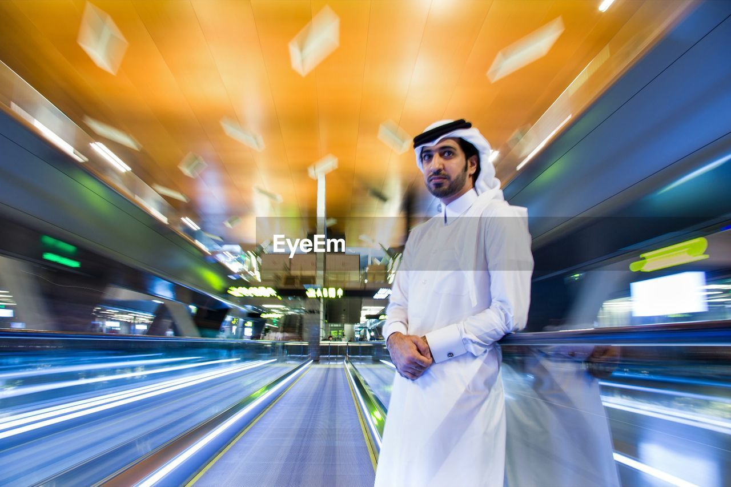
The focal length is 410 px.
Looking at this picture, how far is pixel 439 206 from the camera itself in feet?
5.28

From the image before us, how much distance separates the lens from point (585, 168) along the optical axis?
615 centimetres

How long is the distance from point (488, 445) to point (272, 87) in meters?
6.53

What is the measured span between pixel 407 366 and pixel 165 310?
9237 mm

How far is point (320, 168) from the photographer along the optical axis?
966cm

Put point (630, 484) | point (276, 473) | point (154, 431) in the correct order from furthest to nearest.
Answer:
point (154, 431) → point (276, 473) → point (630, 484)

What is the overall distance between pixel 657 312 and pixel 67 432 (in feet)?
23.5

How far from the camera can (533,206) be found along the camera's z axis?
836 cm

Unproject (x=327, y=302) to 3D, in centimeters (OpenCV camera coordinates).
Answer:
(-294, 459, 3166)

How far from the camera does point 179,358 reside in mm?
5754

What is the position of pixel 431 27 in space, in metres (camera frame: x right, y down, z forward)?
(0.86, -2.83, 5.35)

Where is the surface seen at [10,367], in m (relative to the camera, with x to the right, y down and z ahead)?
(-2.17, 0.76, 2.51)

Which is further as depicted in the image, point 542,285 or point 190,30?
point 542,285

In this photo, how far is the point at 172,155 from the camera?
8984 millimetres

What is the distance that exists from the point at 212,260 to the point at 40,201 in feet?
39.9

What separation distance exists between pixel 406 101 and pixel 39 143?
5966 millimetres

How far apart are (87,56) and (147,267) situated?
7.10 meters

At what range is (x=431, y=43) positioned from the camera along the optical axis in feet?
18.5

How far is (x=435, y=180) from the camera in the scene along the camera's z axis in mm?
1465

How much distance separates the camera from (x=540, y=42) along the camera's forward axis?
559 cm

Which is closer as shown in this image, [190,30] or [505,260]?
[505,260]

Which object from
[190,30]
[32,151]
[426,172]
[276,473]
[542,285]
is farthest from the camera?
[542,285]

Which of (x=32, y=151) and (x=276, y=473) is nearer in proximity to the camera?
(x=276, y=473)
